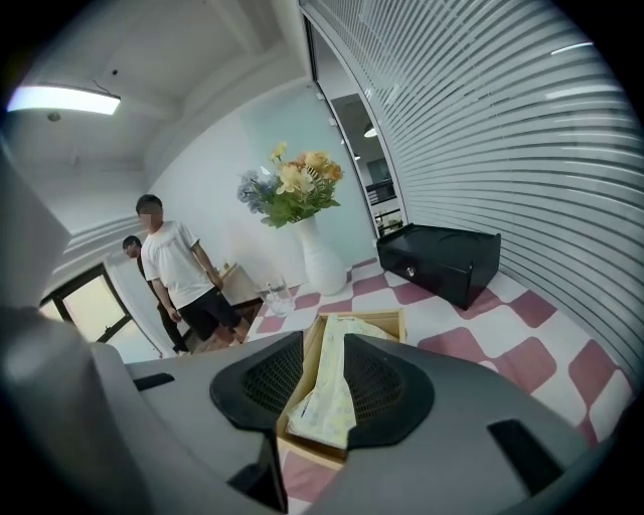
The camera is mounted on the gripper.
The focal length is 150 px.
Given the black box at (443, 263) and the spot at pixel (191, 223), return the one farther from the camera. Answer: The spot at pixel (191, 223) sits farther back.
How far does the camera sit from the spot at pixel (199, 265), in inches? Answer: About 40.4 inches.
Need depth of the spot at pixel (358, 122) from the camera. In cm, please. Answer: 126.3 centimetres, roughly.
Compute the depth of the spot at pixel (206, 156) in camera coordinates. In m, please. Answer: 1.431 metres or so.
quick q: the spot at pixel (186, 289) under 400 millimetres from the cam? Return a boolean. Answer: False
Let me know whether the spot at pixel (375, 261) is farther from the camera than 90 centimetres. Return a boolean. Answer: False
